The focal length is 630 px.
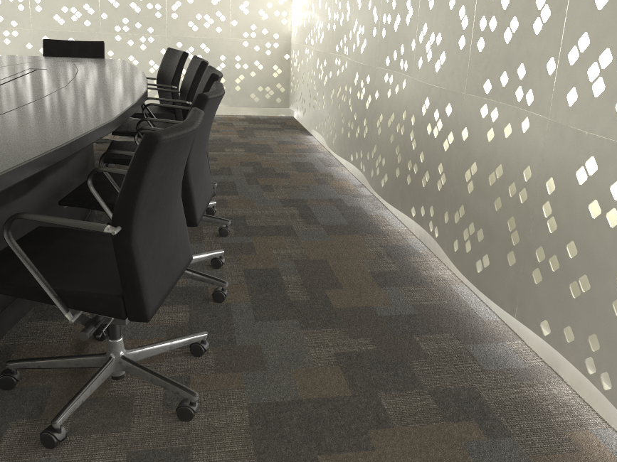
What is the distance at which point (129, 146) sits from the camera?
2.94 m

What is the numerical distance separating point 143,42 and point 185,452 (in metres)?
5.23

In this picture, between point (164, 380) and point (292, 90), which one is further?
point (292, 90)

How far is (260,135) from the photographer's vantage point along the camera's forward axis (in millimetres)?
5520

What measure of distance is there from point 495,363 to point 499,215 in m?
0.50

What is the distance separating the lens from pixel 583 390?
1804 millimetres

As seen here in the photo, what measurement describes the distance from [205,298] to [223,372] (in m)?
0.51

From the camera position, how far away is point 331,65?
15.1 feet

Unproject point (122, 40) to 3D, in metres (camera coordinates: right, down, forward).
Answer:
(-1.75, -1.79, 5.99)

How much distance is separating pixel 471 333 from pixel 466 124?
0.79 meters

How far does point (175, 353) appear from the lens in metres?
1.95

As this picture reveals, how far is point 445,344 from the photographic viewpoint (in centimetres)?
208

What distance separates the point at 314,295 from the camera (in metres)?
2.40

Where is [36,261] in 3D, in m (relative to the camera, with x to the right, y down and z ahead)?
(-0.68, 0.08, 1.59)

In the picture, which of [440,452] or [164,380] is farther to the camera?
[164,380]

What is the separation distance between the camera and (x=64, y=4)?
19.0 feet

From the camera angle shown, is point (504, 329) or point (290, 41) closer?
point (504, 329)

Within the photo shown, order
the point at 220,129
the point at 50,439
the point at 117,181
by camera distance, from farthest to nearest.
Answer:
1. the point at 220,129
2. the point at 117,181
3. the point at 50,439

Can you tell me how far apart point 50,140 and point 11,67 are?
6.83 feet

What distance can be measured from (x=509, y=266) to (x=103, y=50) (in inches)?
141

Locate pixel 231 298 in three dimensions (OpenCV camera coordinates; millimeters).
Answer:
(-285, 250, 2349)

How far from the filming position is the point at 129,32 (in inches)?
236

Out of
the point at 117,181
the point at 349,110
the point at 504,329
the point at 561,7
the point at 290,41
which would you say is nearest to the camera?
the point at 561,7
